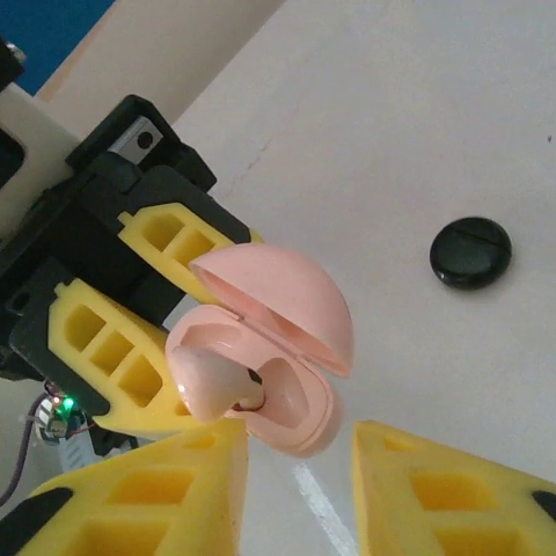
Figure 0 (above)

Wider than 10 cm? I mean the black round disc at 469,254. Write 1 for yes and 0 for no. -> 0
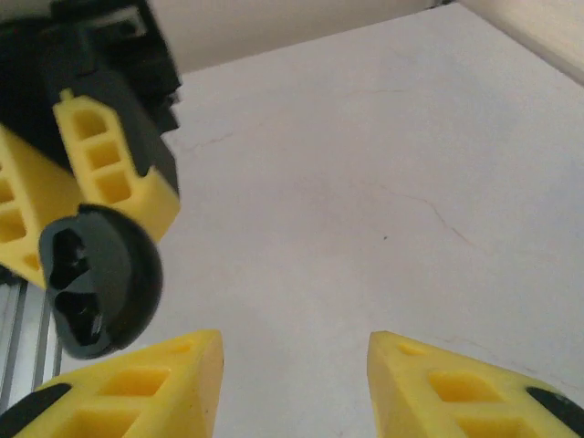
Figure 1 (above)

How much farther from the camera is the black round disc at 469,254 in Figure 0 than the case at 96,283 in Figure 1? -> 18.0 cm
